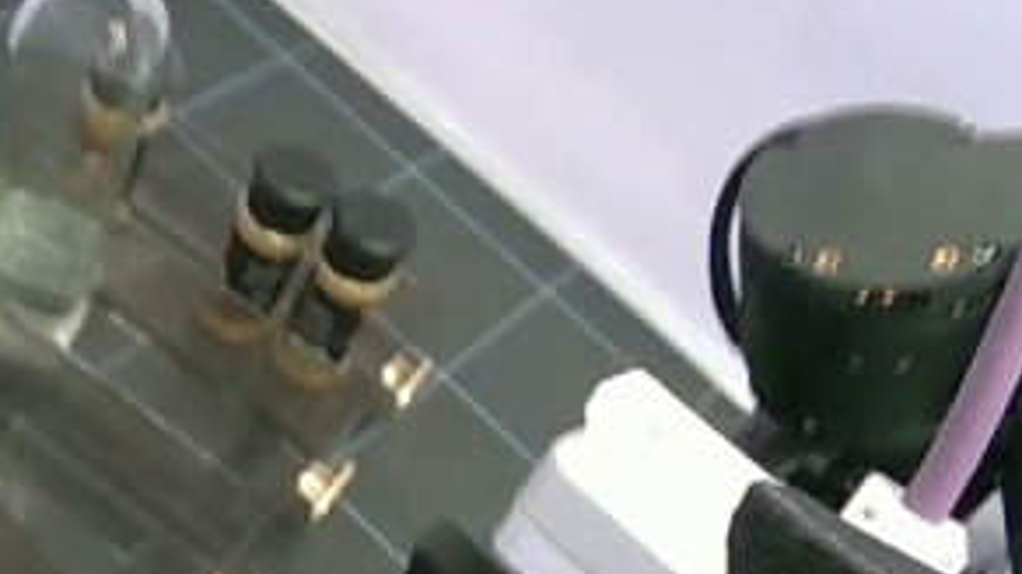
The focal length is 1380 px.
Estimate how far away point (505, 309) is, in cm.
77.8
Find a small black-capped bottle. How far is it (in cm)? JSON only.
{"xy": [288, 190], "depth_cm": 62.5}
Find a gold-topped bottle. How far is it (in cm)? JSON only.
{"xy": [89, 40], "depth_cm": 51.5}
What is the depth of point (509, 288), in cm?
79.0
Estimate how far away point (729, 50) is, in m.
0.77
